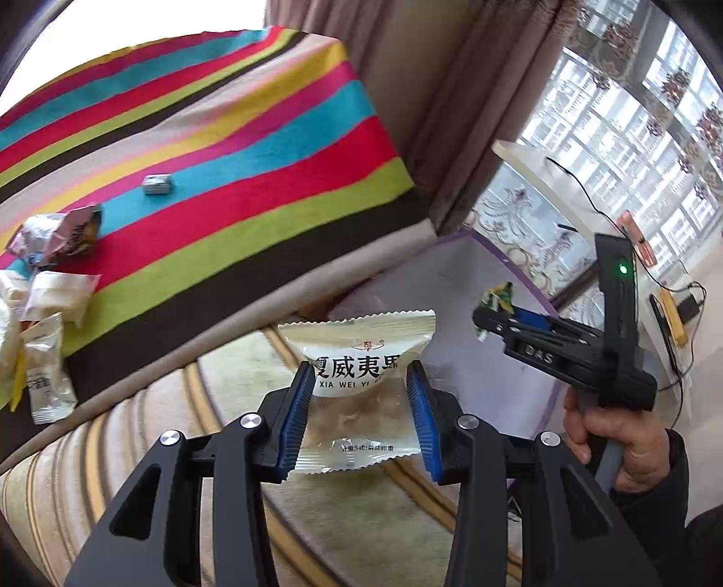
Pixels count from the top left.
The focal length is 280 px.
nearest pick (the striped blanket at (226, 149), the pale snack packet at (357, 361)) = pale snack packet
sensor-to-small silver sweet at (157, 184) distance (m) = 0.221
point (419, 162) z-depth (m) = 0.892
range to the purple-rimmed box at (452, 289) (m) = 0.482
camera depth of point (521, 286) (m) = 0.399
